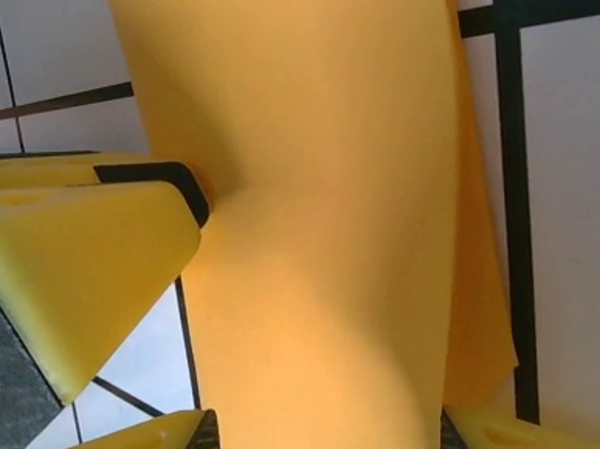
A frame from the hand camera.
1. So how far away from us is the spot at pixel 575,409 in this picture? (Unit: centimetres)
8.9 centimetres
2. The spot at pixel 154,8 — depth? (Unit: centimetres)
14.1 centimetres
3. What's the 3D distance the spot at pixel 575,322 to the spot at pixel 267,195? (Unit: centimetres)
6.4 centimetres
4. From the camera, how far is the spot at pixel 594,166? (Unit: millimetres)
80 millimetres
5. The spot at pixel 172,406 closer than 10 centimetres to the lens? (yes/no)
no
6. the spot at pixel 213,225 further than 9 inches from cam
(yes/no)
no
